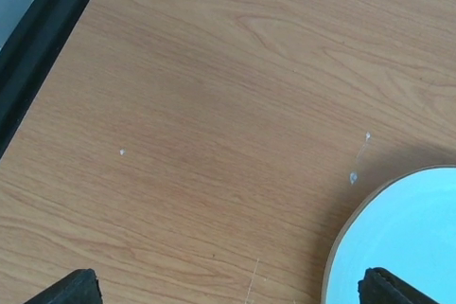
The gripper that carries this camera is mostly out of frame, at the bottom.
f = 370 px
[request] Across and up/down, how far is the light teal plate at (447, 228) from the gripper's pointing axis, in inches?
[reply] Right: 5.9 inches, down: 3.1 inches.
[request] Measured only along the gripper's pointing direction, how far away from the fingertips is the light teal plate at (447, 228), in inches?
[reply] 5.4 inches.
